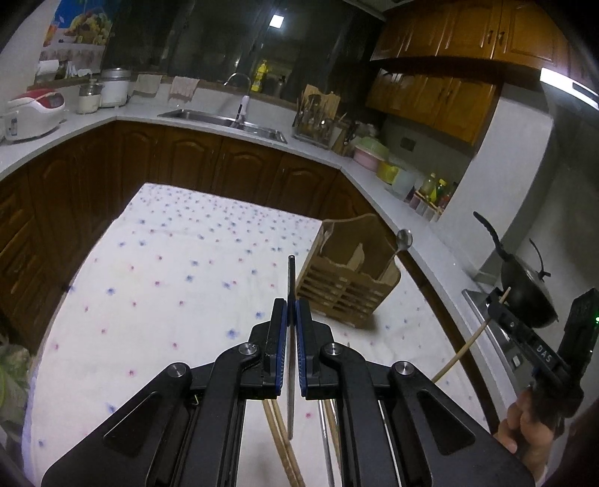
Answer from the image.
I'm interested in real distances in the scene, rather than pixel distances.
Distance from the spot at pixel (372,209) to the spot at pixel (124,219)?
0.912 m.
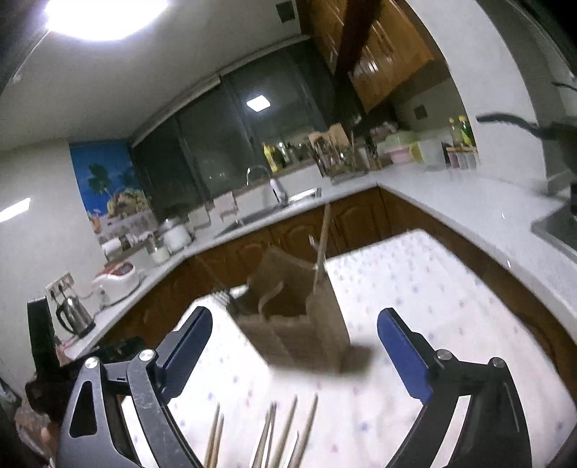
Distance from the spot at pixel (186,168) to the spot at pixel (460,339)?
2.418 m.
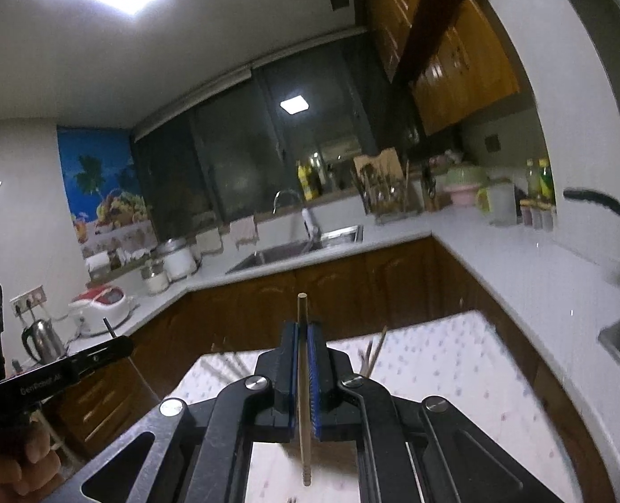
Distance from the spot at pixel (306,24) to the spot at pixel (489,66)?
1.441 m.
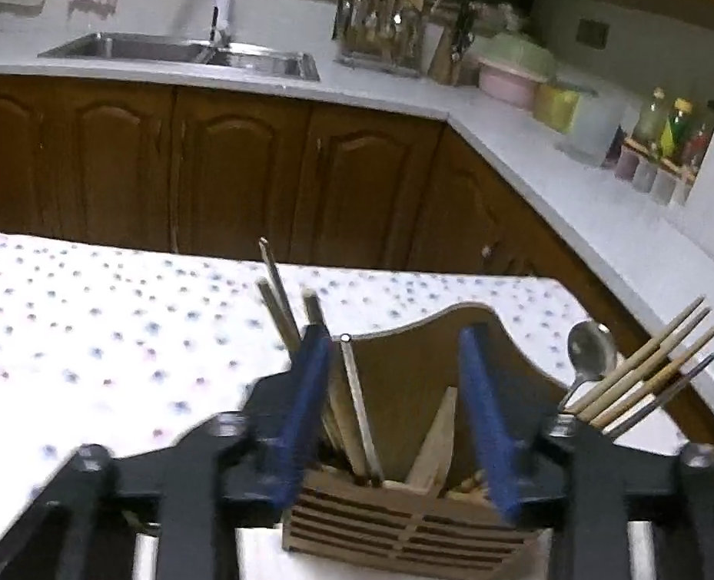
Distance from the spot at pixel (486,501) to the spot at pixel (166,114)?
1.139 m.
